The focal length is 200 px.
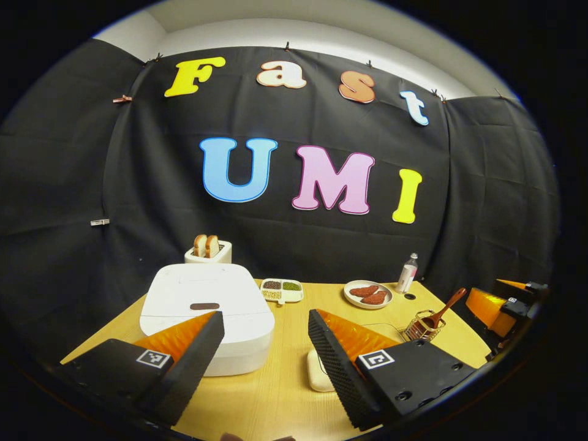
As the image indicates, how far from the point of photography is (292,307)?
1.878 feet

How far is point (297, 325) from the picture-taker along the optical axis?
0.482 m

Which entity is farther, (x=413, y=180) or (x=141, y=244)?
(x=413, y=180)

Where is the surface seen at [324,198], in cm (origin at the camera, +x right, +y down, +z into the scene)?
(13.1, -10.5, 80.7)

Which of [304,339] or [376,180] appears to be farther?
[376,180]

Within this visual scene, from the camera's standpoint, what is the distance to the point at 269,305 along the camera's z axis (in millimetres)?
568

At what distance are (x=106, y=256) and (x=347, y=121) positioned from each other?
1312mm

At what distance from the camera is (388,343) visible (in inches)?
3.25

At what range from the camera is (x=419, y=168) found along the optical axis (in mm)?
792

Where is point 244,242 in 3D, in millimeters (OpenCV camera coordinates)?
(-208, 104, 796)

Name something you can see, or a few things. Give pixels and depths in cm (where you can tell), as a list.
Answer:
- wooden spoon [445,305]
- small bottle [407,273]: 69.5 cm
- white rice cooker [207,284]
- wire chopstick holder [422,326]

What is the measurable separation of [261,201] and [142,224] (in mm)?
574

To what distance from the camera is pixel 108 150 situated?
0.547m

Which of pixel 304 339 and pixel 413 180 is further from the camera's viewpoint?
pixel 413 180

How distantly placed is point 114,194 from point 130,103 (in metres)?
0.568

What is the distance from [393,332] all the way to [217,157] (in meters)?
0.988

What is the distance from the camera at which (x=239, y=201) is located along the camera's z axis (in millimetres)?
776

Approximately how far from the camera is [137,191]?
68.3 cm
